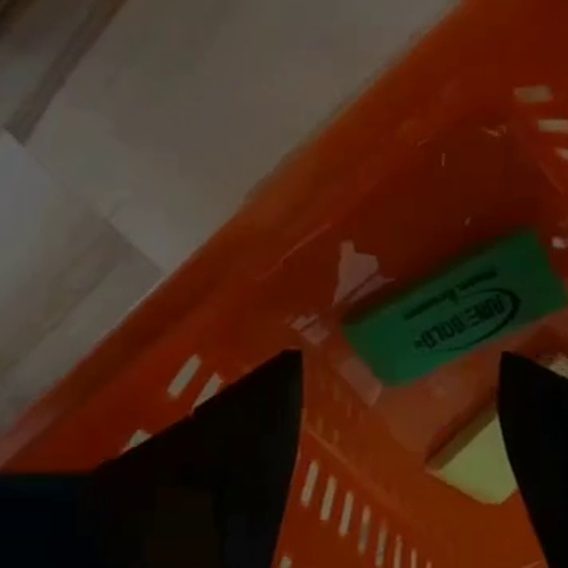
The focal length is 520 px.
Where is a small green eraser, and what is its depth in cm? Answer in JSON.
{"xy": [497, 289], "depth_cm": 11.1}
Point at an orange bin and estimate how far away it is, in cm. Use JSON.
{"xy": [565, 120], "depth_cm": 8.7}
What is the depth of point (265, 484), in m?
0.078
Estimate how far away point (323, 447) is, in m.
0.137
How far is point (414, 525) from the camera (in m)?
0.151
